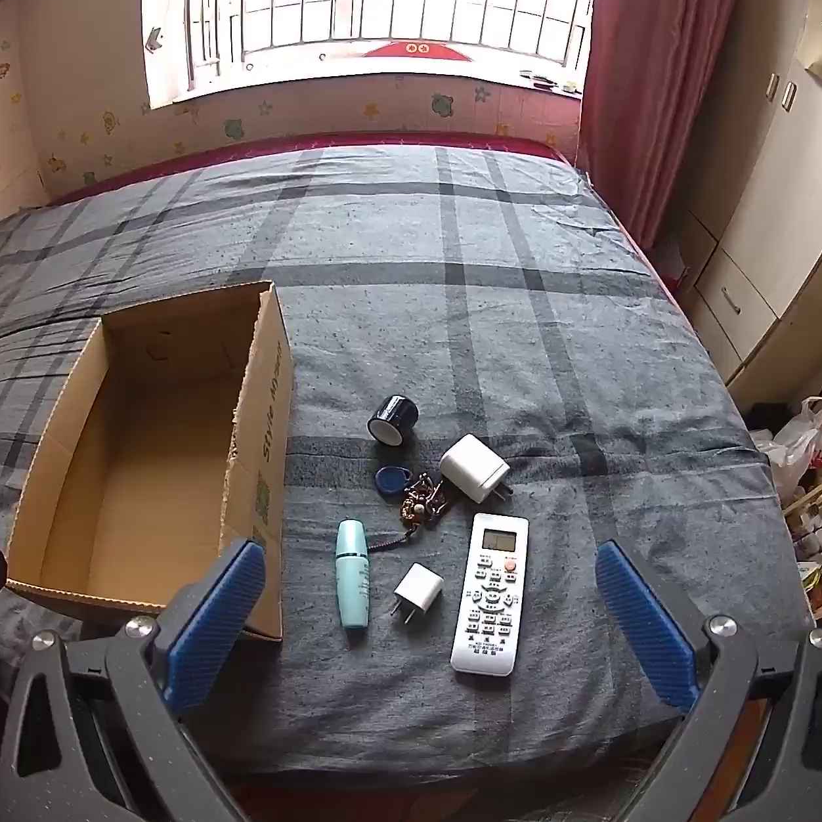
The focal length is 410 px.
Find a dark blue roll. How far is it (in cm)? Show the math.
Pixel: (393, 420)
Edges: (378, 442), (410, 400)
Span in the image = sqrt((410 - 378)^2 + (442 - 400)^2) = 53 px
True span: about 4.9 cm
Depth = focal length * true span / span in the image = 410 * 4.9 / 53 = 37.9 cm
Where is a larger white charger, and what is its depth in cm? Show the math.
Pixel: (474, 469)
Edges: (450, 448), (507, 496)
Span in the image = sqrt((507 - 450)^2 + (496 - 448)^2) = 75 px
True span: about 6.9 cm
Depth = focal length * true span / span in the image = 410 * 6.9 / 75 = 37.7 cm
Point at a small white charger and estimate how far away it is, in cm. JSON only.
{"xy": [418, 589], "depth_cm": 28.4}
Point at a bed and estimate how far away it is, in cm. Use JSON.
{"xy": [507, 297], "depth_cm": 52.1}
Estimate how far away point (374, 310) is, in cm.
49.0
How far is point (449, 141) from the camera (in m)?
1.016
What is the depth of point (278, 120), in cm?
97.8
